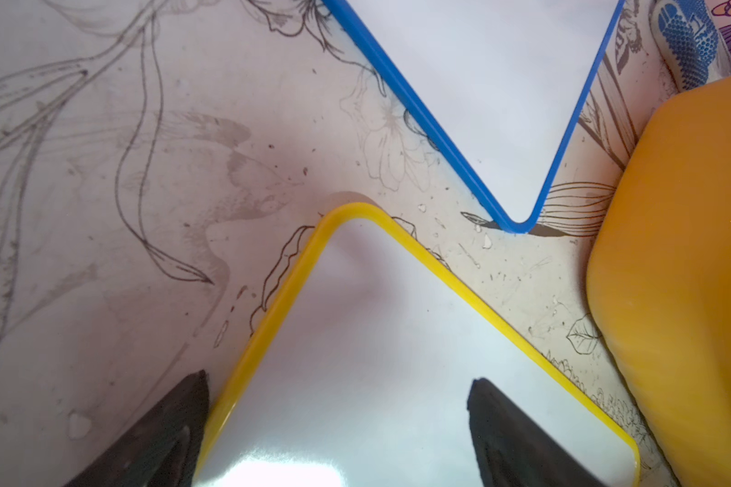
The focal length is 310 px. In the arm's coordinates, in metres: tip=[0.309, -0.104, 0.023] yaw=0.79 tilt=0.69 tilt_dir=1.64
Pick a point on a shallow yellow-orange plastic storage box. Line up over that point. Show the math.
Shallow yellow-orange plastic storage box: pixel (689, 267)
Going straight down, the gripper lands at: (318, 374)
Gap right in the image ≈ 0.173 m
Gap up in the image ≈ 0.030 m
Image right, in the arm's axes = (cos(yaw), sin(yaw)) = (cos(0.79), sin(0.79)) = (0.704, 0.710)
Image up, in the arm's axes = (-sin(yaw), cos(yaw)) = (-0.710, 0.704)
Move = gap right × image right + gap up × image up = 0.173 × (0.704, 0.710) + 0.030 × (-0.710, 0.704) = (0.100, 0.144) m
New position = tip + move = (0.309, -0.104) + (0.100, 0.144) = (0.409, 0.040) m
Distance to move = √(0.100² + 0.144²) = 0.175 m
Lined up before the move (within 0.02 m)? 0.175 ≥ 0.02, so no
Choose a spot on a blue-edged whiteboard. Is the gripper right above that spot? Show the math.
Blue-edged whiteboard: pixel (483, 34)
Going straight down, the gripper lands at: (318, 374)
Gap right in the image ≈ 0.088 m
Gap up in the image ≈ 0.137 m
Image right, in the arm's axes = (cos(yaw), sin(yaw)) = (cos(0.79), sin(0.79)) = (0.704, 0.710)
Image up, in the arm's axes = (-sin(yaw), cos(yaw)) = (-0.710, 0.704)
Move = gap right × image right + gap up × image up = 0.088 × (0.704, 0.710) + 0.137 × (-0.710, 0.704) = (-0.035, 0.159) m
New position = tip + move = (0.309, -0.104) + (-0.035, 0.159) = (0.274, 0.055) m
Distance to move = √((-0.035)² + 0.159²) = 0.163 m
Lined up (within 0.02 m)? 0.163 ≥ 0.02, so no
